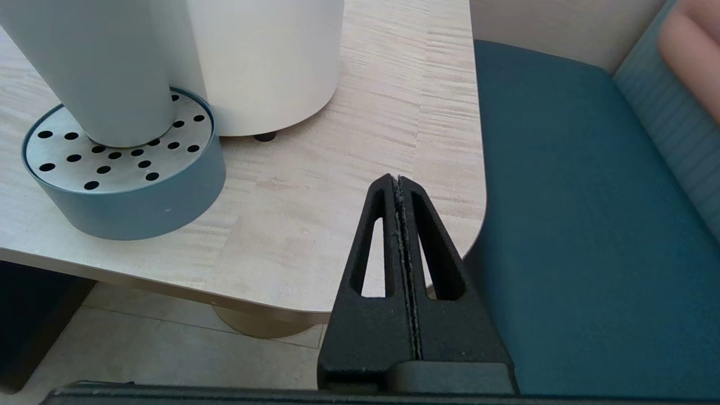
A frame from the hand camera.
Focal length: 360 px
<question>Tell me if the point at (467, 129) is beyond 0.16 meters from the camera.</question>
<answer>yes</answer>
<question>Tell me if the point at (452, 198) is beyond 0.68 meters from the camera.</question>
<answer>no</answer>
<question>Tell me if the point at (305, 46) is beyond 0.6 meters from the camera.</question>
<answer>no</answer>
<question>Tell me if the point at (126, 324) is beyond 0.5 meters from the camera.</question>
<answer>yes</answer>
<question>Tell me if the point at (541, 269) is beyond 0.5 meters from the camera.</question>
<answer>yes</answer>
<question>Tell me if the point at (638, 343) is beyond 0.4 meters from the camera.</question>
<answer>yes</answer>
